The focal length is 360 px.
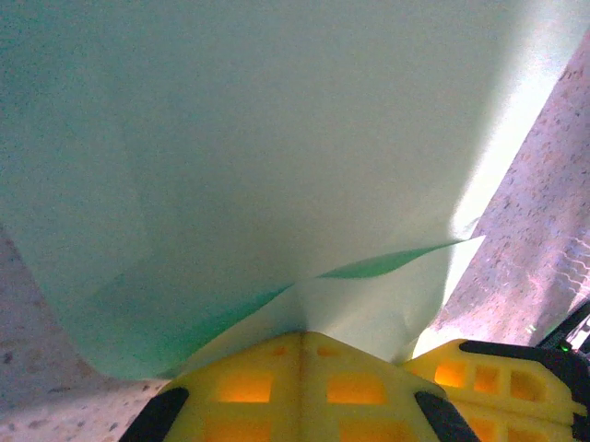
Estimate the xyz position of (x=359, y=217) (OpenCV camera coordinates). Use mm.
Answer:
(15, -1, 82)

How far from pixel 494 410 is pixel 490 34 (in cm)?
11.0

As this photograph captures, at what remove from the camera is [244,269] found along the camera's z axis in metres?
0.070

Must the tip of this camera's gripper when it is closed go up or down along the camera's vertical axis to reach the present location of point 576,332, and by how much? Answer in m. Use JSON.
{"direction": "down", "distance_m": 0.089}

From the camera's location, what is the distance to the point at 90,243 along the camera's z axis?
0.050 metres

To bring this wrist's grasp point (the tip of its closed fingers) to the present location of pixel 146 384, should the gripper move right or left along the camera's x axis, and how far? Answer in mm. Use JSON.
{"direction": "left", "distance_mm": 31}

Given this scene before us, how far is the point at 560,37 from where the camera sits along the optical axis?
0.092 metres

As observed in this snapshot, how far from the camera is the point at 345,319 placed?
101mm

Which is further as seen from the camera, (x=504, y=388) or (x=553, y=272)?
(x=553, y=272)

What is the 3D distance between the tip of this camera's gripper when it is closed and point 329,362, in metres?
0.020

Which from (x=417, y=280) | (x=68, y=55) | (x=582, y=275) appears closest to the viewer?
(x=68, y=55)

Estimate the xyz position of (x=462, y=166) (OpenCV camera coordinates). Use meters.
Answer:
(0.046, -0.015, 0.098)

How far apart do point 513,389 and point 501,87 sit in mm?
101

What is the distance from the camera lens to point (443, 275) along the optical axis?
0.125 meters

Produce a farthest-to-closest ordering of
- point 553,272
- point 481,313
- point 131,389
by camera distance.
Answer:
point 553,272 → point 481,313 → point 131,389

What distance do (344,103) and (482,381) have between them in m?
0.116

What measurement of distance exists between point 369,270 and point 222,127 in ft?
0.194

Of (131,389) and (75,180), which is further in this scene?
(131,389)

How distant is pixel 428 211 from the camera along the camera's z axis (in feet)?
0.325

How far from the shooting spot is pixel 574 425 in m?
0.104

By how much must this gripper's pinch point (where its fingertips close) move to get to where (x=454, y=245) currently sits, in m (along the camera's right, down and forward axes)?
(0.052, -0.026, 0.026)

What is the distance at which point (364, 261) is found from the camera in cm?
9.3

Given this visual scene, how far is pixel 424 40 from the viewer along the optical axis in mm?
67

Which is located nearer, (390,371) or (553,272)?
(390,371)

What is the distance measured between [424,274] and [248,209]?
0.076 metres

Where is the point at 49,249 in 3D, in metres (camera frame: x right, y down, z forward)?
(-0.033, 0.004, 0.047)
